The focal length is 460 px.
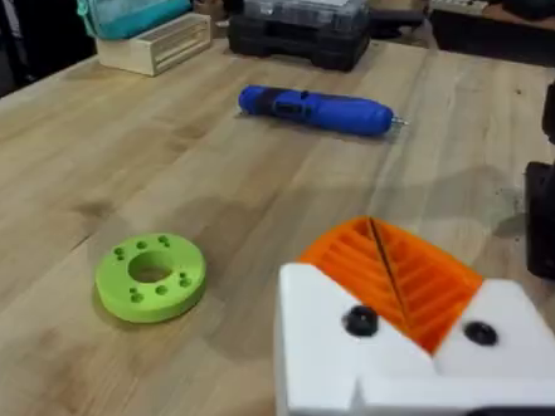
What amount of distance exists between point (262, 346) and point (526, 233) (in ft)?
0.98

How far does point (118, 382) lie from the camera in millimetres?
307

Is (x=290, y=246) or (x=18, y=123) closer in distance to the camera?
(x=290, y=246)

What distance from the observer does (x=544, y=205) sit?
18.33 inches

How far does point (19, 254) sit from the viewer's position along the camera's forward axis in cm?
40.0

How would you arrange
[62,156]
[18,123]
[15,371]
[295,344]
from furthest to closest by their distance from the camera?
[18,123]
[62,156]
[15,371]
[295,344]

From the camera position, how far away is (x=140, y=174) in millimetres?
511

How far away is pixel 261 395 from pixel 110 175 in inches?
12.27

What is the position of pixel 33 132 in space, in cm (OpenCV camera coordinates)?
(-31.3, -9.7, 57.5)

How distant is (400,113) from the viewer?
676mm

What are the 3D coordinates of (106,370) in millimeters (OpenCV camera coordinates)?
(-120, 114, 314)

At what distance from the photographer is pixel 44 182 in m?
0.49

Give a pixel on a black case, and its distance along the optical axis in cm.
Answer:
[298,43], 80.0 cm

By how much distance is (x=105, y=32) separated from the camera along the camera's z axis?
69.7cm

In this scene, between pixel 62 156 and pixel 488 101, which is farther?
pixel 488 101

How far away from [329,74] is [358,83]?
0.180 feet

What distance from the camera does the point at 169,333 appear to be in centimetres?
34.2

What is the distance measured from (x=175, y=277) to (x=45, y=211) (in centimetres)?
18.2
